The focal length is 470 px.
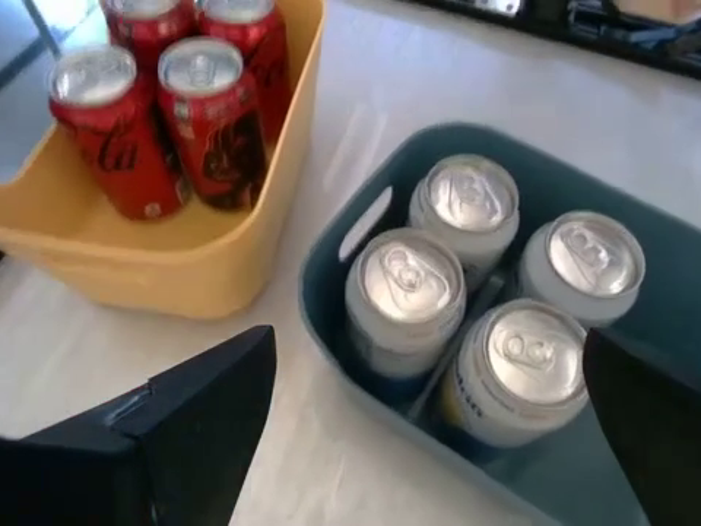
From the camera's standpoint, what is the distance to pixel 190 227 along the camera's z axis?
1.307ft

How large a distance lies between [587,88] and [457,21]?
0.176 m

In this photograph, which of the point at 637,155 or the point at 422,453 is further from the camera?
the point at 637,155

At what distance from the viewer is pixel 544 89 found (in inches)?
20.44

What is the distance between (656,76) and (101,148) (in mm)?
595

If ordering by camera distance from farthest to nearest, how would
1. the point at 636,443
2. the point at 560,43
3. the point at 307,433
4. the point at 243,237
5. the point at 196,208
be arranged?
the point at 560,43, the point at 196,208, the point at 307,433, the point at 243,237, the point at 636,443

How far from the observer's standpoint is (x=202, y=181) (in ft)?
1.217

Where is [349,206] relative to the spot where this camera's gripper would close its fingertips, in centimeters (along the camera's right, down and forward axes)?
(-1.5, -5.2, 16.0)

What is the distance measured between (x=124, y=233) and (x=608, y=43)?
0.570m

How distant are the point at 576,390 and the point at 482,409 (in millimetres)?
43

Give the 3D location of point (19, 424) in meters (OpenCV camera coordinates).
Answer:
(-0.218, 0.107, 0.319)

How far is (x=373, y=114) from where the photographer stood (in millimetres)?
479

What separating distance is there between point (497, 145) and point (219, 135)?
0.187 metres

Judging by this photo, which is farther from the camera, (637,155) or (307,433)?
(637,155)

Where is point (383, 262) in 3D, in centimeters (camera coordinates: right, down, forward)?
(1.7, 0.0, 24.2)

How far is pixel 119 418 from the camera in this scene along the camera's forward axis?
6.5cm

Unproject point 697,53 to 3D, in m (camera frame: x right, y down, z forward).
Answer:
(0.429, -0.259, 0.561)

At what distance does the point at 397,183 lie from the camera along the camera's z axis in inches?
12.04

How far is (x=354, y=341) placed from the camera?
26.2 cm

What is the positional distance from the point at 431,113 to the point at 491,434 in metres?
0.345

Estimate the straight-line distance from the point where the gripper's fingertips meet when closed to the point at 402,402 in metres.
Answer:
0.219

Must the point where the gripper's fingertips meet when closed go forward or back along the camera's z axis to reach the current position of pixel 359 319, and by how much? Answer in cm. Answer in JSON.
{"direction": "forward", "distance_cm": 13.1}

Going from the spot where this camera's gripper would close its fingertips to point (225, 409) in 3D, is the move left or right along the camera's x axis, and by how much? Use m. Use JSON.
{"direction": "left", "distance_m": 0.037}

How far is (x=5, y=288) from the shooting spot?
1.207 feet

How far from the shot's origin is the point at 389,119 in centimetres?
47.6

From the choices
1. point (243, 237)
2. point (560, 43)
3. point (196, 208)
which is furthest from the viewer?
point (560, 43)

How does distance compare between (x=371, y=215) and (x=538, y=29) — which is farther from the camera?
(x=538, y=29)
